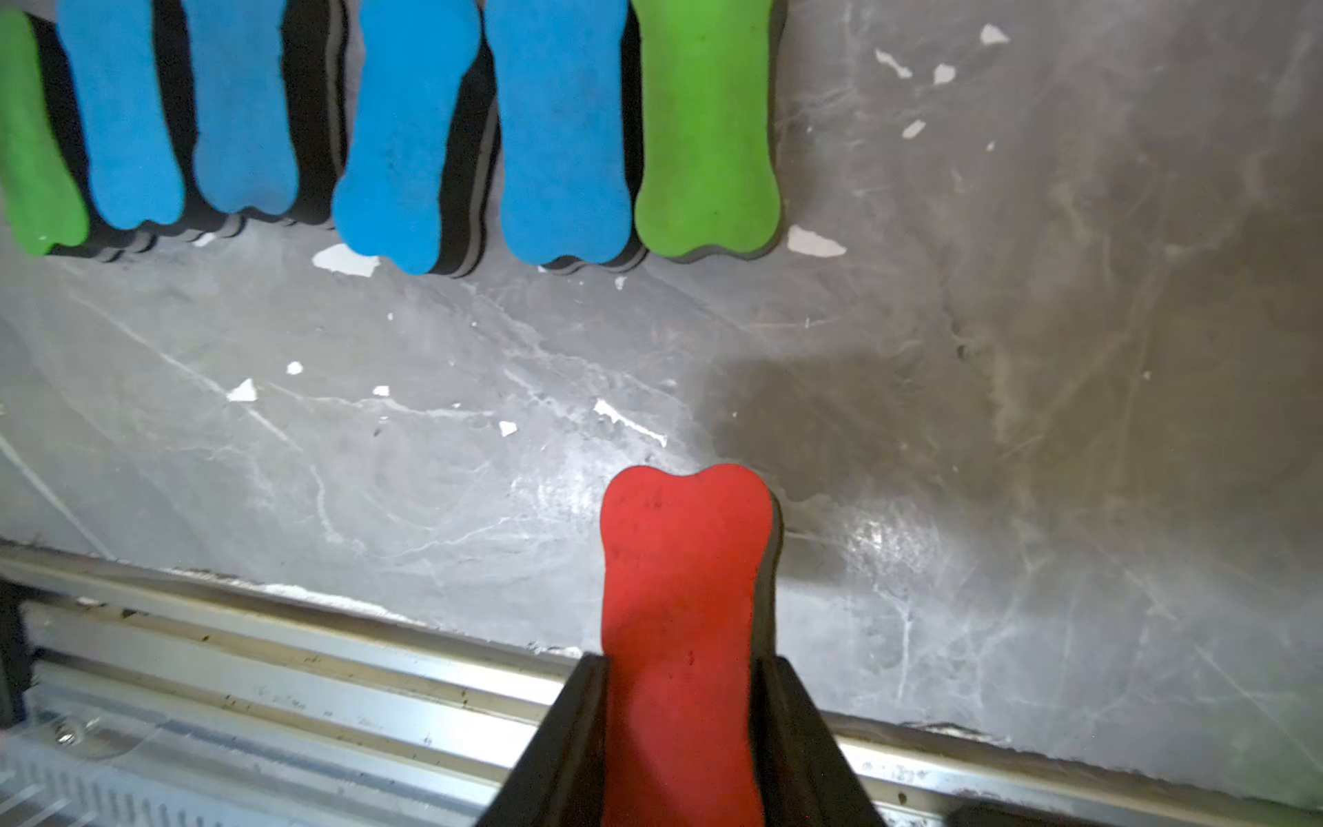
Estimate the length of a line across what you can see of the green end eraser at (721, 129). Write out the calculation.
Actual span ≈ 3.1 cm
Edges: (644, 129), (770, 129)
Apparent span = 770 − 644 = 126 px
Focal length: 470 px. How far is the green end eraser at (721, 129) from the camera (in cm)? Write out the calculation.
Distance = focal length × actual span / apparent span = 470 × 3.1 / 126 = 11.6 cm
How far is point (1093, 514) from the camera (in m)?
0.130
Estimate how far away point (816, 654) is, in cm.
15.2
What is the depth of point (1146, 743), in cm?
13.7
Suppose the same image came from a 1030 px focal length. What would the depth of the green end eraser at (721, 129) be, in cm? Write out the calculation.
Distance = focal length × actual span / apparent span = 1030 × 3.1 / 126 = 25.3 cm
